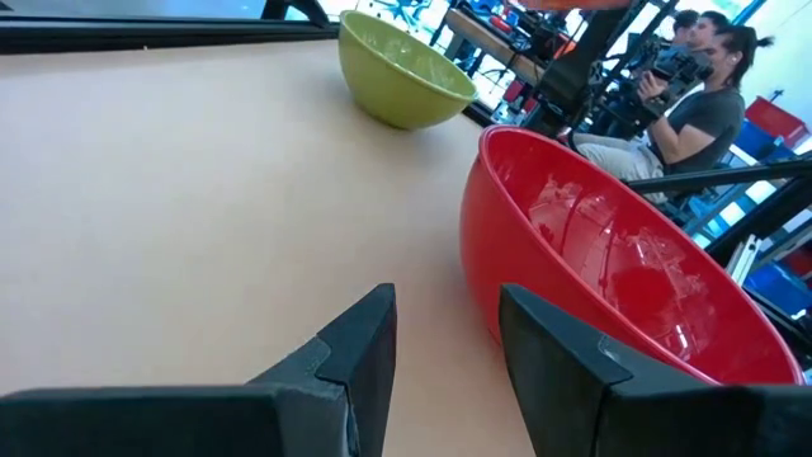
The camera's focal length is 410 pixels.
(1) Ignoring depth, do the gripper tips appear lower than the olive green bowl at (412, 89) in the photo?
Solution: yes
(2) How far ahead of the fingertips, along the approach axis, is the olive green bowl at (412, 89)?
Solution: 37.7 cm
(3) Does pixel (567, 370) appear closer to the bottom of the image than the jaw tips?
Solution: yes
